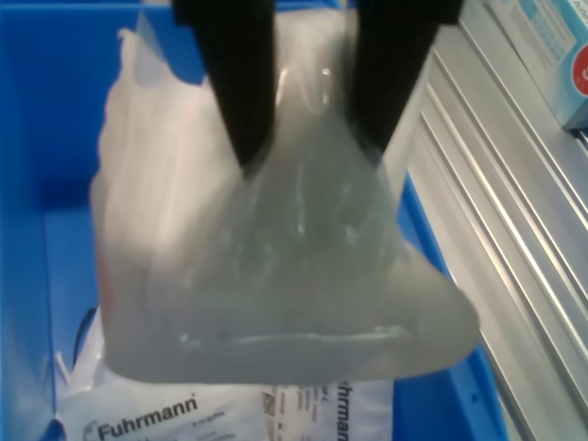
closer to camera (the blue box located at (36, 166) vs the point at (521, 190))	the blue box located at (36, 166)
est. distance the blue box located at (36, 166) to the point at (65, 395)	117 mm
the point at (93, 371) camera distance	260 mm
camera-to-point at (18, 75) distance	251 mm
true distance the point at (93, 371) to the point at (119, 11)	156 mm
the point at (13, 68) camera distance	247 mm
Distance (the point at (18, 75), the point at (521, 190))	312 mm
